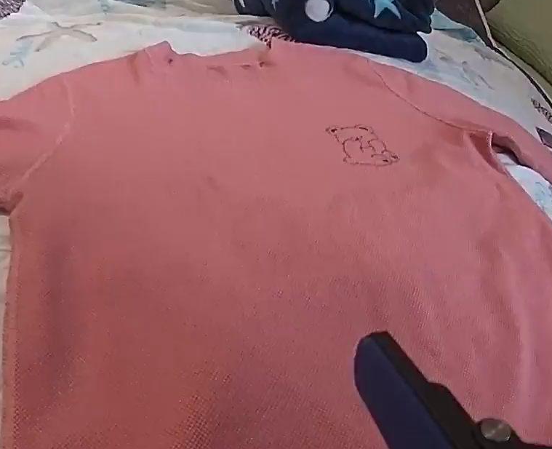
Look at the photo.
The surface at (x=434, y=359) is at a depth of 8.0 in.
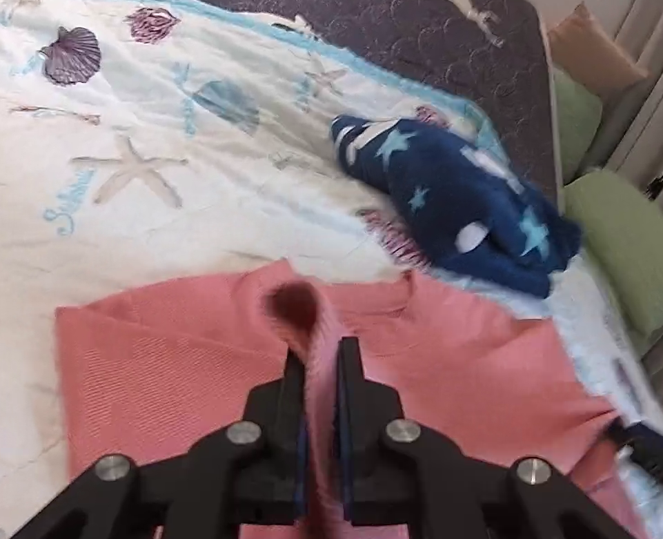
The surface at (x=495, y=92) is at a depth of 36.3 in.
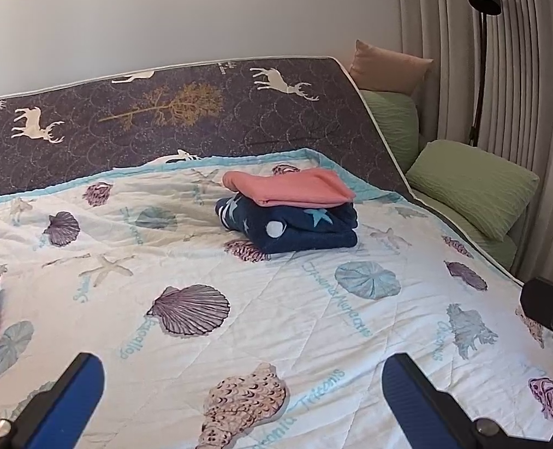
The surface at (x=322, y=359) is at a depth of 13.6 in.
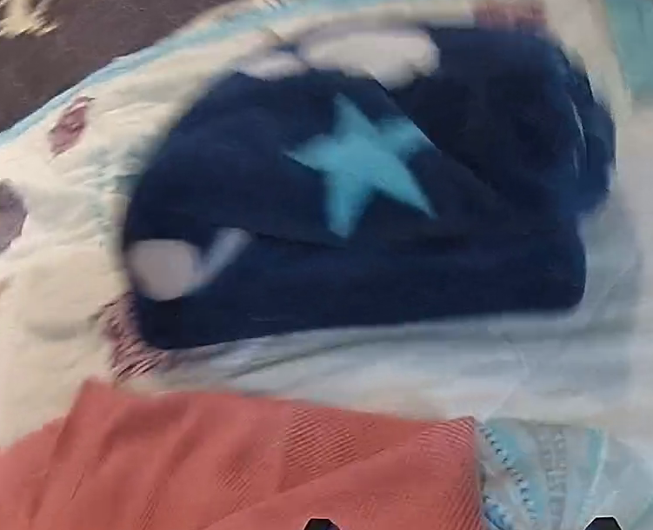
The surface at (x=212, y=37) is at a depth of 24.5 in.
